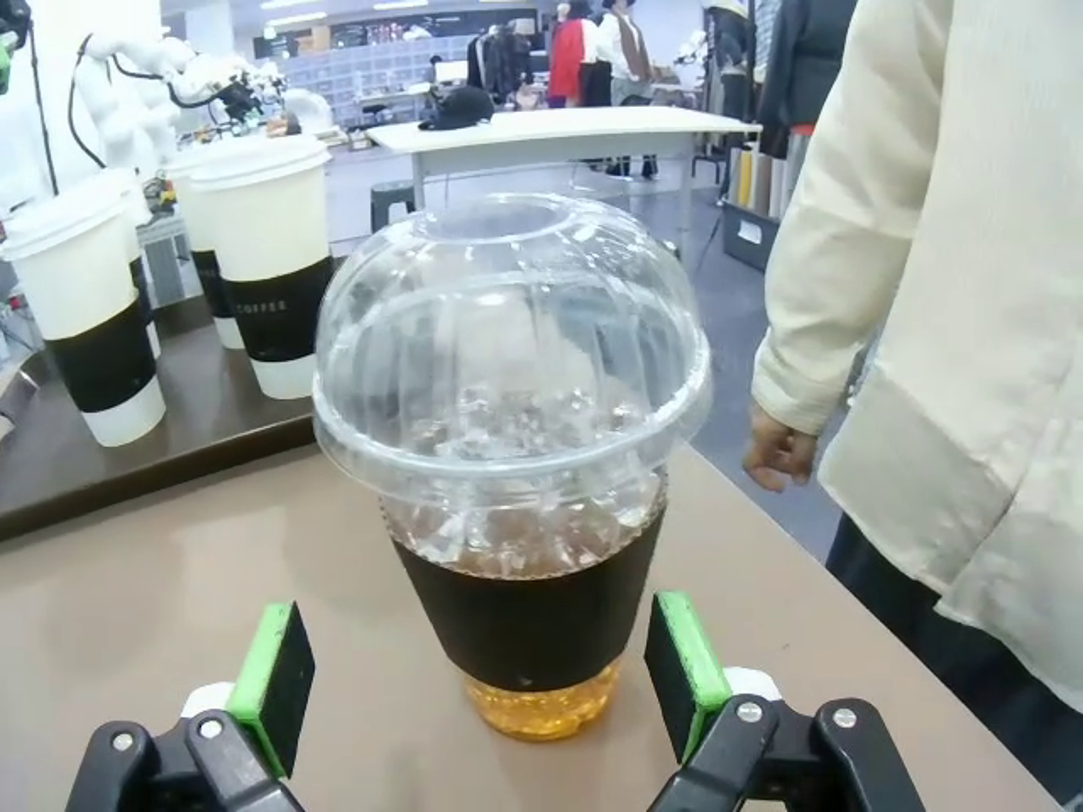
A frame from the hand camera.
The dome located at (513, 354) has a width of 83mm.
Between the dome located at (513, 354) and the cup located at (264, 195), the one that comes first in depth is the dome.
